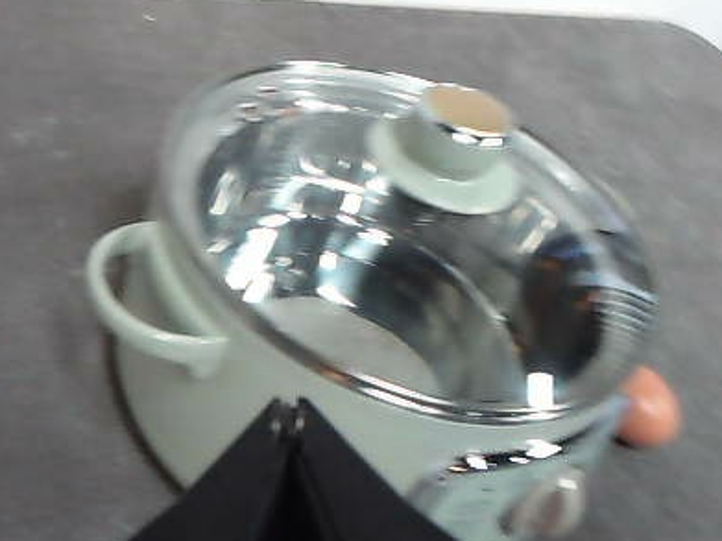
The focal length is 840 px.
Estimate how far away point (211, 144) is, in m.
0.399
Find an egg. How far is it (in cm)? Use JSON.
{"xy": [650, 423], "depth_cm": 49.7}
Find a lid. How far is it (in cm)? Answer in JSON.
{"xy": [342, 239], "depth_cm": 49.1}
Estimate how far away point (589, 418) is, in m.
0.333
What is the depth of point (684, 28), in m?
1.142
